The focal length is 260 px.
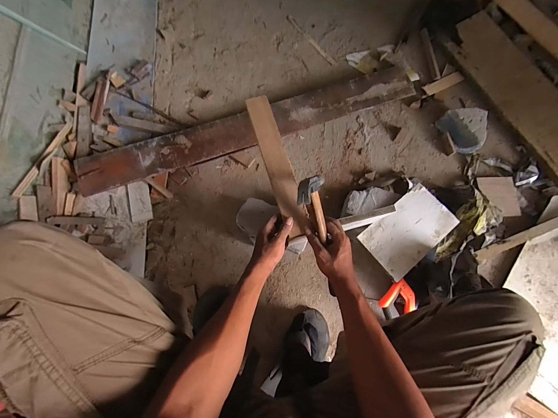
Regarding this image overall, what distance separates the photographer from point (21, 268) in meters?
0.268

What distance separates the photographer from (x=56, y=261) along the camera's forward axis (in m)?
0.290

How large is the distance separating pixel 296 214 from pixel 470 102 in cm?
80.3

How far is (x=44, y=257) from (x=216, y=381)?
24.3cm

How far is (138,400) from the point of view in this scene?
0.301 m

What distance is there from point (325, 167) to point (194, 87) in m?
0.523

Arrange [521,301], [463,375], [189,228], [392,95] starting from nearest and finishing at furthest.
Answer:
[463,375] → [521,301] → [189,228] → [392,95]

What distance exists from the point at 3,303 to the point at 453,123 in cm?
105.9

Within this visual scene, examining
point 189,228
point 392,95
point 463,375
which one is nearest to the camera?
point 463,375

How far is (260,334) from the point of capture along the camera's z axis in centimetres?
68.4

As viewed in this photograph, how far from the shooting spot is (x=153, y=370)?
32.5 centimetres

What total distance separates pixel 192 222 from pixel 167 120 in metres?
0.354

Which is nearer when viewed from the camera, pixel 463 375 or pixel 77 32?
pixel 463 375

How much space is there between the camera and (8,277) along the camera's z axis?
0.259 m

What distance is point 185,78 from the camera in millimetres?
908

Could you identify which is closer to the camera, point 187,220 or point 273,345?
point 273,345

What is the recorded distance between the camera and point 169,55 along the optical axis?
92.7cm

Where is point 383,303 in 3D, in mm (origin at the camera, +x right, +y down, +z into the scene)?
(256, 233, 646)

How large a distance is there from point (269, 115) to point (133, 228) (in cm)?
49.8

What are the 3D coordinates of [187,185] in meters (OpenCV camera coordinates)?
(-0.277, -0.070, 0.799)

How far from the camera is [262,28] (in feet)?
3.206

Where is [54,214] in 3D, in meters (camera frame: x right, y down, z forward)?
(-0.614, 0.014, 0.722)

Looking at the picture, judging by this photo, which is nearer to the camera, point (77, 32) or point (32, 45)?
point (32, 45)
